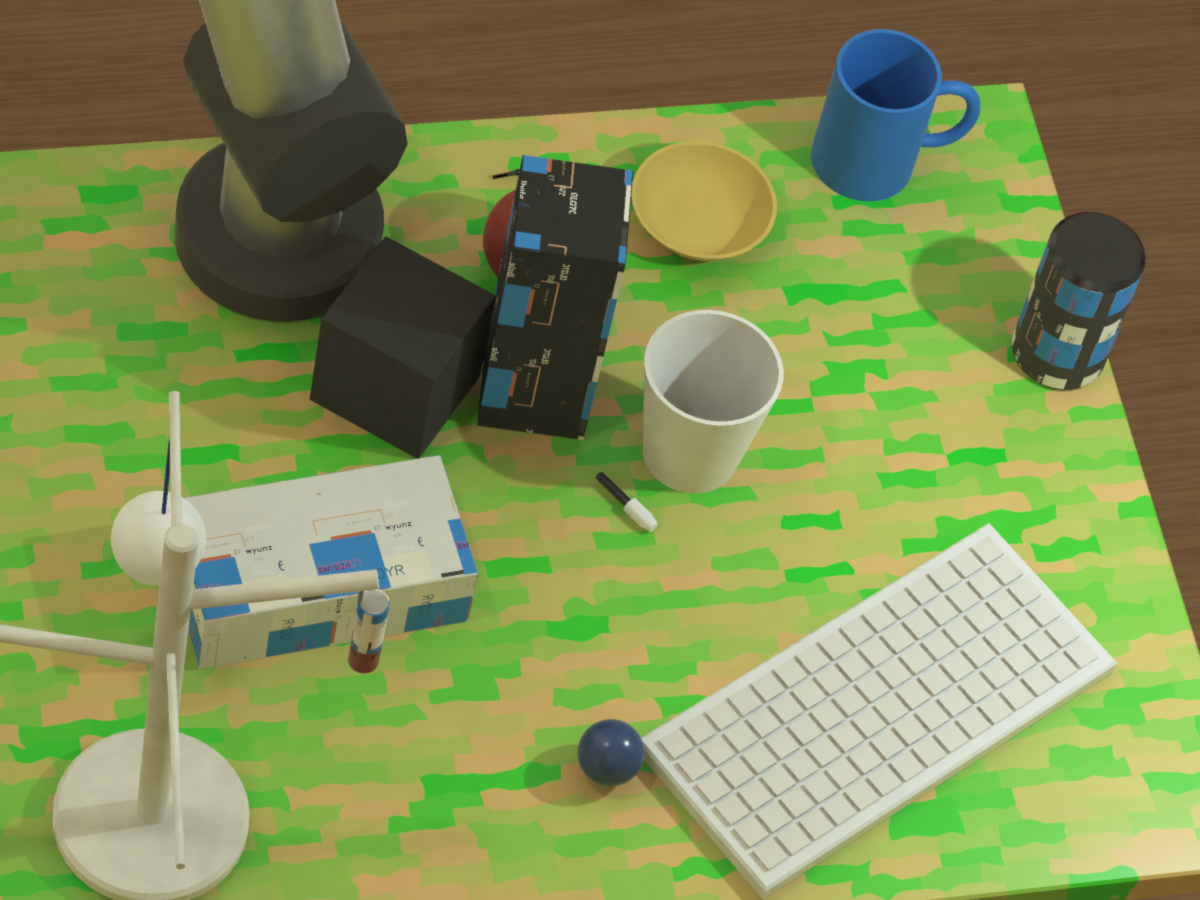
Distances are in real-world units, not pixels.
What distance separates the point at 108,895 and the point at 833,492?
572 mm

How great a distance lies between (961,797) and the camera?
276.7 centimetres

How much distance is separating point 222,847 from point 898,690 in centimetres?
45.1

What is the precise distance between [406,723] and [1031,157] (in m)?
0.66

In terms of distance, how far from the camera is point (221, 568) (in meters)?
2.72

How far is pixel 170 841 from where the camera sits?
104.54 inches

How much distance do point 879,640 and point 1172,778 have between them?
208 millimetres

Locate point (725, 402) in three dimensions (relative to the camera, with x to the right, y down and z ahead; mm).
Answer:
(83, -32, 2882)

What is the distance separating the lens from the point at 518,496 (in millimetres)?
2849

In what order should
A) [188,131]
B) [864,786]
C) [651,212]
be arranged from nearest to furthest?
[864,786] < [651,212] < [188,131]

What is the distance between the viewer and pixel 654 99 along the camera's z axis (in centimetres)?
420.3

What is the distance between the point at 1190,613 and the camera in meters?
3.95

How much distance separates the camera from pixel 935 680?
2.79 metres

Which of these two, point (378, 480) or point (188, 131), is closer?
point (378, 480)

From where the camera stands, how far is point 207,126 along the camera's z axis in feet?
13.48

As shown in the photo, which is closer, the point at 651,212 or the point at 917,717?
the point at 917,717

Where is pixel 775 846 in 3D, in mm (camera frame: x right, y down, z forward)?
(110, 248, 2709)
